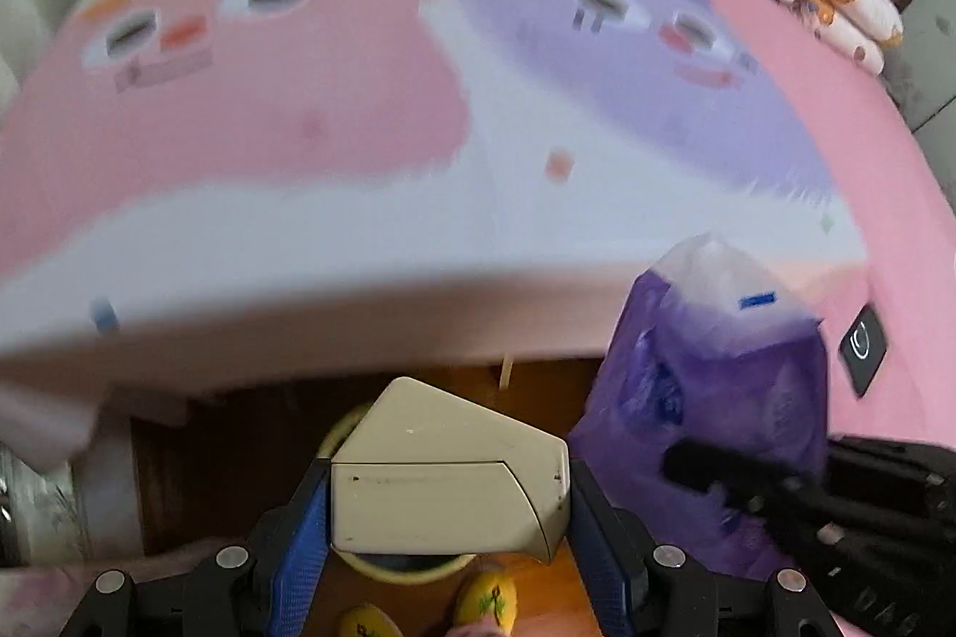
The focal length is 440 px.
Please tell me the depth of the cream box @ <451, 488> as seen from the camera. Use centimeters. 10.2 cm
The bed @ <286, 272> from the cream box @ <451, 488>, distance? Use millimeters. 106 mm
